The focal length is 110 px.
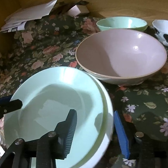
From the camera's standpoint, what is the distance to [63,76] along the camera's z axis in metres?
0.209

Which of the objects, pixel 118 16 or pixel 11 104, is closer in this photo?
pixel 11 104

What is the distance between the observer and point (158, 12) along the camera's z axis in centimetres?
25.4

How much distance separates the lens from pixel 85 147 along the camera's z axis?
0.367ft

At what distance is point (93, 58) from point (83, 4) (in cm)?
26.6

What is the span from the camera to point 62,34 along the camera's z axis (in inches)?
14.27

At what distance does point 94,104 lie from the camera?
6.00 inches

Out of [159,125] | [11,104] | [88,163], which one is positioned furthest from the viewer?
[11,104]

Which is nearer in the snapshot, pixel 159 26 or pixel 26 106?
pixel 26 106

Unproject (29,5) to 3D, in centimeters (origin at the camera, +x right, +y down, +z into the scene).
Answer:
(-27.8, -38.1, 40.9)

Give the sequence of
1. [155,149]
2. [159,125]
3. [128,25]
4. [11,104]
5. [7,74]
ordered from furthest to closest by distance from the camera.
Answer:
[7,74] → [128,25] → [11,104] → [159,125] → [155,149]

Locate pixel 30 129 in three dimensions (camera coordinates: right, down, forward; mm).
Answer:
(-93, 78, 169)

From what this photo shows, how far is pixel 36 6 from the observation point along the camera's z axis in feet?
1.139

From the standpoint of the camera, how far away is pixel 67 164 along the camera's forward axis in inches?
4.11

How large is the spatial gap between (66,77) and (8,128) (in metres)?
0.147

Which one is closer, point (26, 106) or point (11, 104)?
point (11, 104)

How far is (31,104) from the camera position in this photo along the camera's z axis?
0.201 metres

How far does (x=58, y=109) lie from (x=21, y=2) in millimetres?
583

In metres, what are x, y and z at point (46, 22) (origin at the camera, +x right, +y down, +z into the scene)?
(-0.129, -0.201, 0.321)

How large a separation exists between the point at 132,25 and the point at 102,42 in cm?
15.9

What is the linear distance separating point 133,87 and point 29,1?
1.873ft

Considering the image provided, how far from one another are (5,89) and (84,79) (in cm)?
27.5

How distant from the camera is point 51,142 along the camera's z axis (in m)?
0.069
